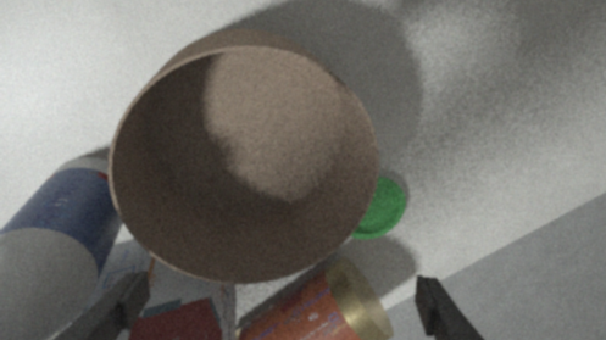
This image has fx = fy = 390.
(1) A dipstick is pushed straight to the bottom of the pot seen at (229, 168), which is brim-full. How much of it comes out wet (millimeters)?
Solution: ~66 millimetres
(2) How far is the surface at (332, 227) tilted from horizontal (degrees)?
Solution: ~89 degrees
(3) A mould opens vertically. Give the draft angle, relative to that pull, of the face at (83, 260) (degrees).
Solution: ~0 degrees
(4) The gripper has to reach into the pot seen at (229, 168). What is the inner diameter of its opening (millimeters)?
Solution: ~132 millimetres
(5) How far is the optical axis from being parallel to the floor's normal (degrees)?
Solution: ~29 degrees
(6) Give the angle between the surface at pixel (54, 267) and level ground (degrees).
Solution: ~63 degrees
